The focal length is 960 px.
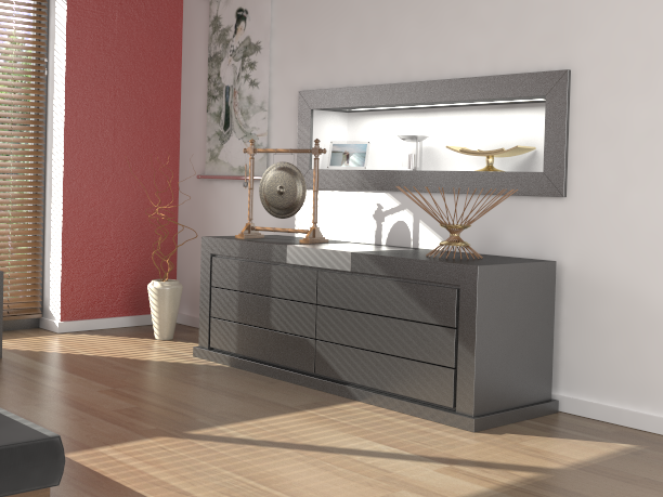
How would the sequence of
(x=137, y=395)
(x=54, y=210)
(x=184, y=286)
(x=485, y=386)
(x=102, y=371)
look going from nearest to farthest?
1. (x=485, y=386)
2. (x=137, y=395)
3. (x=102, y=371)
4. (x=54, y=210)
5. (x=184, y=286)

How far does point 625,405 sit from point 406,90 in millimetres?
1691

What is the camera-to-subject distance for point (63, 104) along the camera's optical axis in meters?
5.29

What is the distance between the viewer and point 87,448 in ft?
10.3

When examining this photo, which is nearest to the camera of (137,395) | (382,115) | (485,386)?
(485,386)

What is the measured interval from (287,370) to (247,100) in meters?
1.74

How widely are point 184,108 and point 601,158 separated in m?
2.82

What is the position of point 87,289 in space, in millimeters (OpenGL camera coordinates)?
(-1412, -239, -5476)

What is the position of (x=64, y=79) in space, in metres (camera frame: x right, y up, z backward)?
(-1.50, 0.95, -5.27)

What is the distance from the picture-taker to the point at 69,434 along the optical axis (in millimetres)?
3291

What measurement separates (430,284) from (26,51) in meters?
2.94

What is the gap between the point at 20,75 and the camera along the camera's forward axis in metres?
5.33

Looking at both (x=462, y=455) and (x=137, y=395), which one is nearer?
(x=462, y=455)

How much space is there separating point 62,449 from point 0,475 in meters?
0.18

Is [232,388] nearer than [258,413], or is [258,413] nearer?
[258,413]

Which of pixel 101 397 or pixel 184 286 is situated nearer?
pixel 101 397

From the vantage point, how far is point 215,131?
556cm

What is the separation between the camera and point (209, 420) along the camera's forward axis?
3.57 meters

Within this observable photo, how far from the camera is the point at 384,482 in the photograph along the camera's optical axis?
2943mm

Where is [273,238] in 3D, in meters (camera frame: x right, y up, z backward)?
(-0.29, 0.05, -4.78)

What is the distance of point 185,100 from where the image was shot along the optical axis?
5.80 m

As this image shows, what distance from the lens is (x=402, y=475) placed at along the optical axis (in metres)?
3.02

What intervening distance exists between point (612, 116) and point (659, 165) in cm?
27
